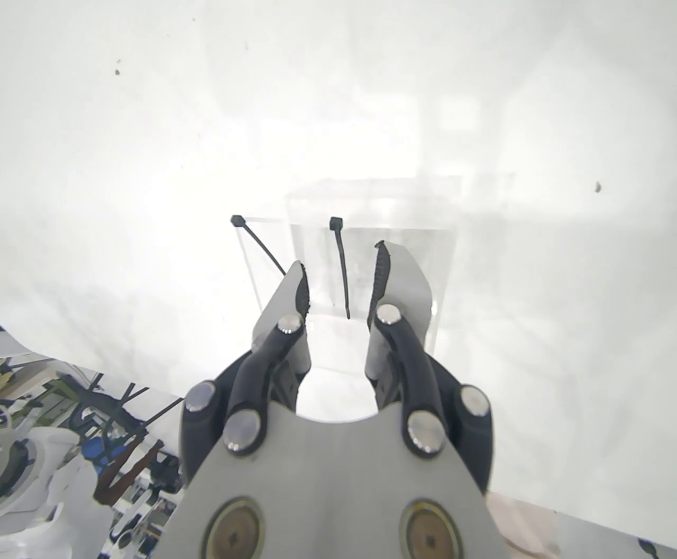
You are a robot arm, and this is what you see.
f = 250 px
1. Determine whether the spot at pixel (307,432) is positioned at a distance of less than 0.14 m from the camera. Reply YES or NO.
YES
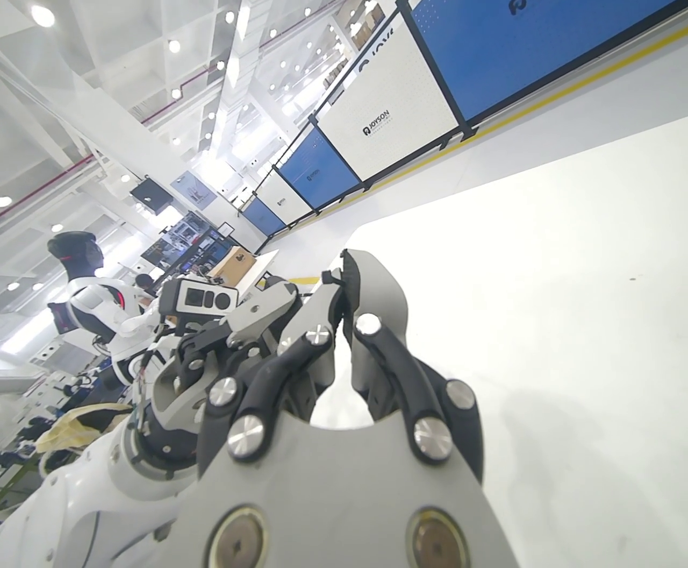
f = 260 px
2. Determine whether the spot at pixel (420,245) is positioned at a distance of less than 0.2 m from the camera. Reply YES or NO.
NO
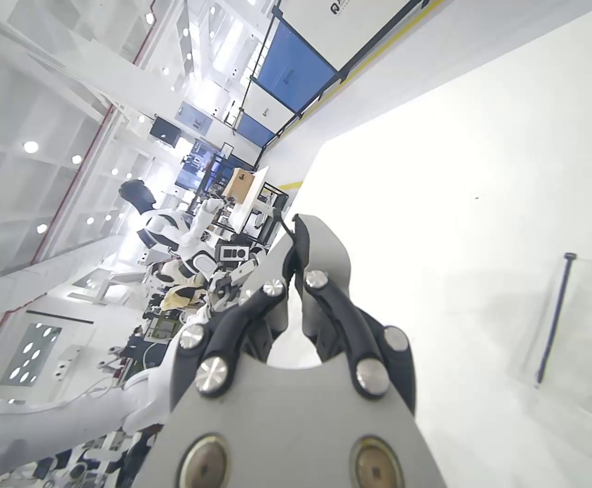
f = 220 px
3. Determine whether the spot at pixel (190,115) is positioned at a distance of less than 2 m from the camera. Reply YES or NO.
NO
